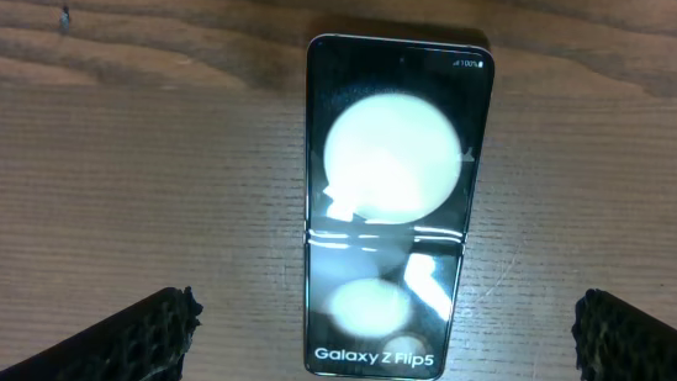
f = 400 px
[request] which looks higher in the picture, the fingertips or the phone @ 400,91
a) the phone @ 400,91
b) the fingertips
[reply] a)
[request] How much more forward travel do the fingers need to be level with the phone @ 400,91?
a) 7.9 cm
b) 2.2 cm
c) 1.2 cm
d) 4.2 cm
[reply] a)
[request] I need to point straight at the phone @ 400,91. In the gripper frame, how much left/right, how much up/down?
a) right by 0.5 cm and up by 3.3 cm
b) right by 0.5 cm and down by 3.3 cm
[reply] a)
